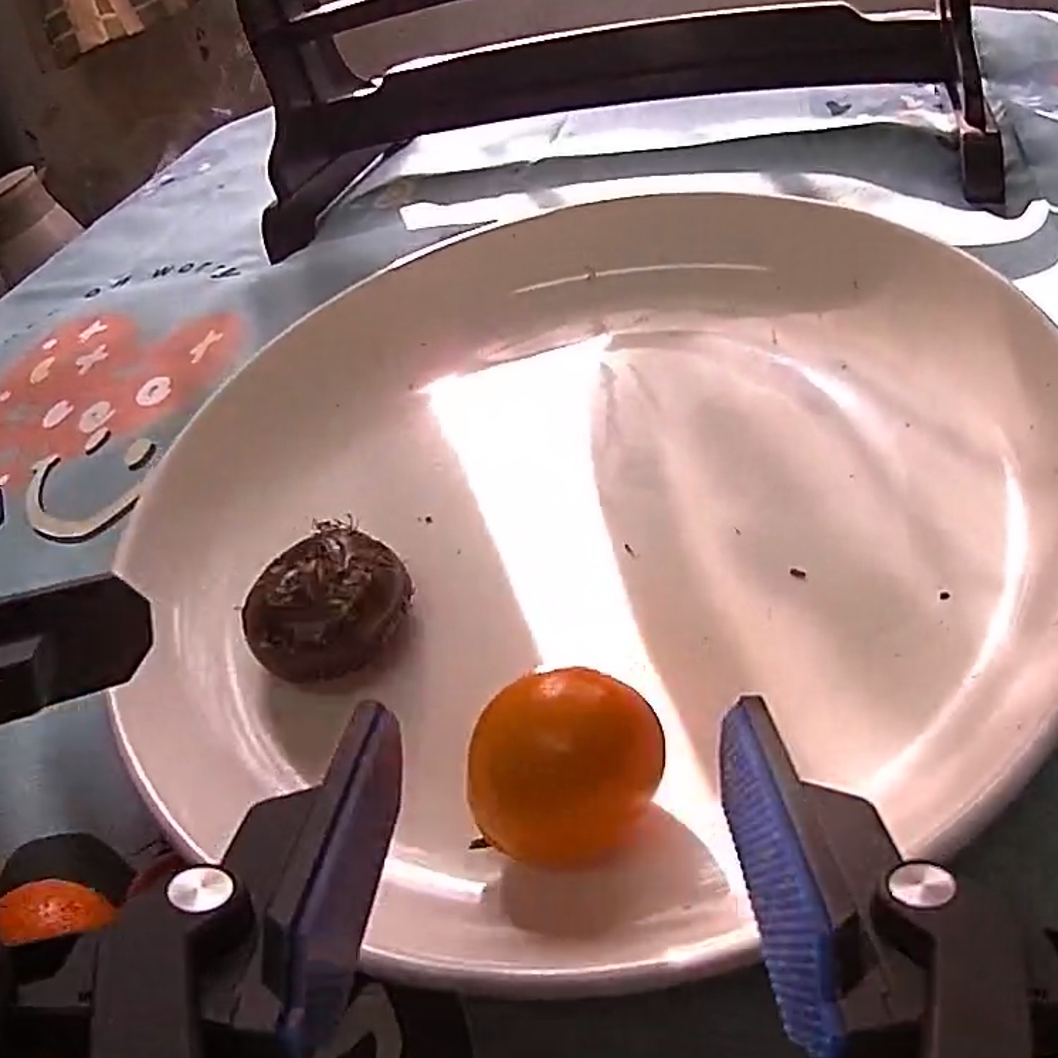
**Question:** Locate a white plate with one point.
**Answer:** (790, 457)

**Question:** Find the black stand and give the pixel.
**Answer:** (620, 43)

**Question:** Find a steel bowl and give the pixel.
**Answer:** Not in view

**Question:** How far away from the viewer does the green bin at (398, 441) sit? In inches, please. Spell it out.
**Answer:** Green bin not visible

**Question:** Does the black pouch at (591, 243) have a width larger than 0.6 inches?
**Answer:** Black pouch not found

